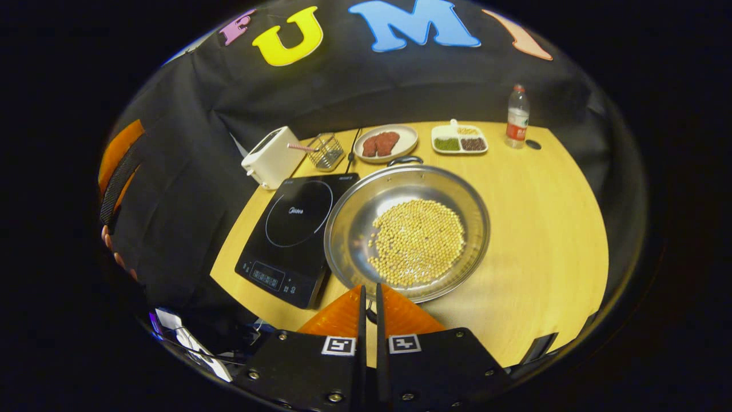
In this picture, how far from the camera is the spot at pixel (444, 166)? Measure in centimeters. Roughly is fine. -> Around 44 cm.
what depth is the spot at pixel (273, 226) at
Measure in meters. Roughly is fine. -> Around 0.41 m.
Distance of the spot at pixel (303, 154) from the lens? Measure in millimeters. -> Around 654 mm.
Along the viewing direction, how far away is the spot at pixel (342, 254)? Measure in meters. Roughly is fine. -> Around 0.30 m.
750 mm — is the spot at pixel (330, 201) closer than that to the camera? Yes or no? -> Yes.
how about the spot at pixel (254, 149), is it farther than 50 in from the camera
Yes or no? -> No.
